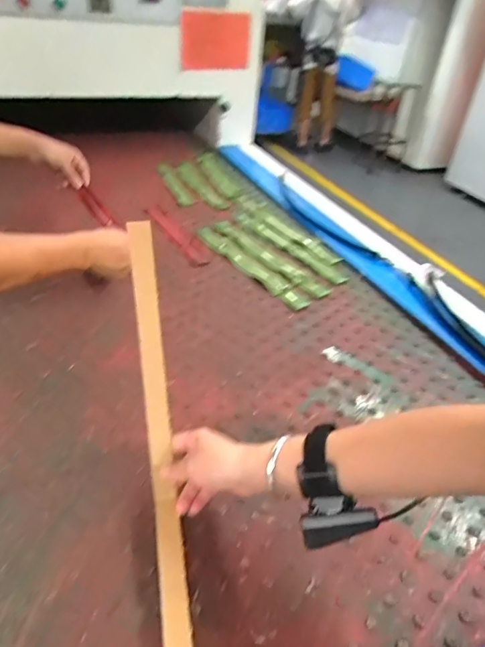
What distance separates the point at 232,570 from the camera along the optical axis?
0.456m

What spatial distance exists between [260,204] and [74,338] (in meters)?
0.666

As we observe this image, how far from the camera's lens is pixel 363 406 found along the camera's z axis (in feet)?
2.120

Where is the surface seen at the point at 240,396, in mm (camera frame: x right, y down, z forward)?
(-2, 101, 641)

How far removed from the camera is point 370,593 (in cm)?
45.3

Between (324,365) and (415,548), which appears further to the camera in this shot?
(324,365)

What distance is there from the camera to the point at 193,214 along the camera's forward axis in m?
1.125

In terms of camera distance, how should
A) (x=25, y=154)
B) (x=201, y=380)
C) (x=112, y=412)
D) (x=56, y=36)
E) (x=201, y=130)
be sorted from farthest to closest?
(x=201, y=130)
(x=56, y=36)
(x=25, y=154)
(x=201, y=380)
(x=112, y=412)

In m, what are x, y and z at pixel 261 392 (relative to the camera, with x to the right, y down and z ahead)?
(0.027, 0.098, 0.655)

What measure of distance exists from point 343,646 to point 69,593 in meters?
0.253

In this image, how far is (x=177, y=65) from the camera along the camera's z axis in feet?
4.246

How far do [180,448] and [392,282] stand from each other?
1.968 ft

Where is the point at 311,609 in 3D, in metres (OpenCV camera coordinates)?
(0.065, 0.267, 0.432)

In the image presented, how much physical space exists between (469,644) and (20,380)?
23.34 inches

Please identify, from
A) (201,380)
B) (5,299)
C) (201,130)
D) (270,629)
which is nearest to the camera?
(270,629)

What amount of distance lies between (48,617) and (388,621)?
0.308 meters

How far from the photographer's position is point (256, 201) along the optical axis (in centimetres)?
122.3

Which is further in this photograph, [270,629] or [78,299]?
[78,299]

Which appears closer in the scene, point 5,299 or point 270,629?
point 270,629

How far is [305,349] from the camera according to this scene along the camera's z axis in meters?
0.740

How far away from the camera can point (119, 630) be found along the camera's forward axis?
40.5 cm

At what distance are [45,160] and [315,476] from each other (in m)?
0.867

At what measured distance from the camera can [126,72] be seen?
1.285 meters
